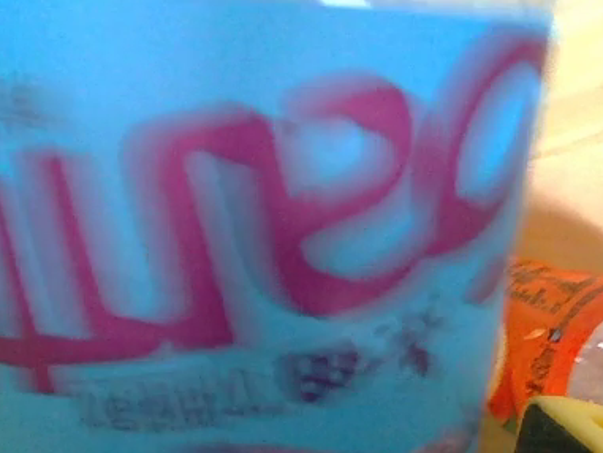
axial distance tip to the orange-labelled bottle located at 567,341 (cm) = 8.6
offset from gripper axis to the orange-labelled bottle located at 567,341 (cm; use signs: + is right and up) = 10.2, -5.5
